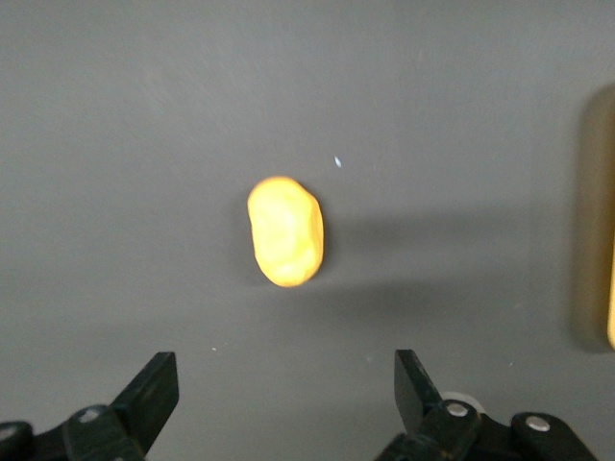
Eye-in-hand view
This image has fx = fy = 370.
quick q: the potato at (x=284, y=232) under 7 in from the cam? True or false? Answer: false
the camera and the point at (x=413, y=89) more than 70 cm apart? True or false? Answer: false
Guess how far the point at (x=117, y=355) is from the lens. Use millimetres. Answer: Looks like 385 mm.
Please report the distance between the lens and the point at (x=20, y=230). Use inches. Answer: The depth is 14.0 in.
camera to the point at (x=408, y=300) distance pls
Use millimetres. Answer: About 371 mm from the camera.
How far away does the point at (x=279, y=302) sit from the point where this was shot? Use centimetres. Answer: Approximately 37.2 cm.
